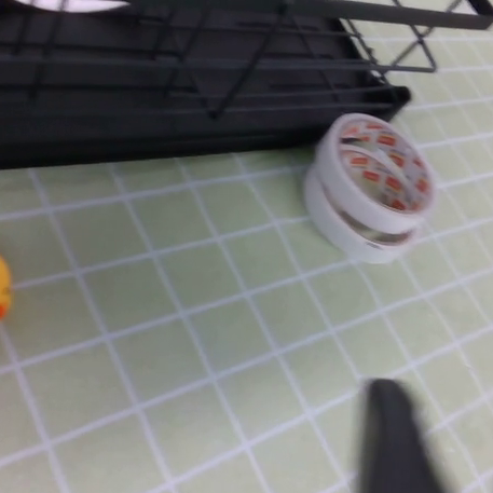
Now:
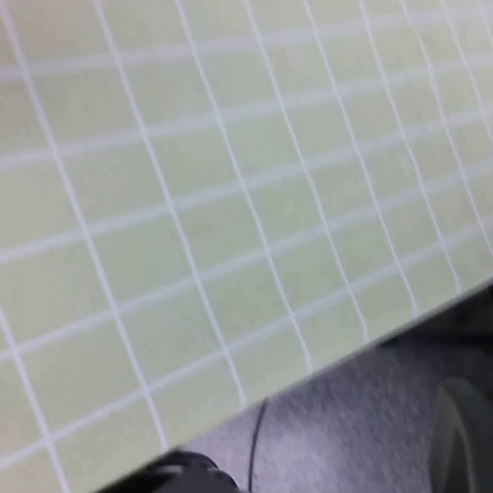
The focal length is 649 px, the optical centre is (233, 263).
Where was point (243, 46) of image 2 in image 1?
[262, 359]
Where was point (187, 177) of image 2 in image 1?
out of view
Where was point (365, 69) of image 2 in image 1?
[388, 354]
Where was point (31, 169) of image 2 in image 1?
out of view
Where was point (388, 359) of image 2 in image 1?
out of view
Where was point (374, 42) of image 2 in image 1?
[394, 325]
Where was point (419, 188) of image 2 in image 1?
[468, 474]
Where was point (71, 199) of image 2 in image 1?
out of view
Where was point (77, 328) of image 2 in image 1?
out of view
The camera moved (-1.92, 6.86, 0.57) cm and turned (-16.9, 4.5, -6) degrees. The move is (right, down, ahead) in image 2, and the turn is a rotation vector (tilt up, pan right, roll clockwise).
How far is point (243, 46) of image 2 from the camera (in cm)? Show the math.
Same point in image 1: (262, 359)
Lens distortion: small
Without the rotation = (262, 359) rotated by (16.9, -4.5, 6) degrees = (211, 166)
Shift in y = 166 - 46 = 120 px
Pixels from centre = 166 - 263 = -97 px
Depth = (focal length · move down - pixels from centre · move ahead) / shift = (649 · 6.86 - (-97) · 0.57) / 120 = (4452.14 - (-55.29)) / 120 = 4507.43 / 120 = 37.6 cm
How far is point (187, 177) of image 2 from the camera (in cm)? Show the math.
Same point in image 1: out of view, so can't triangulate
Depth by eye ≈ 34.0 cm
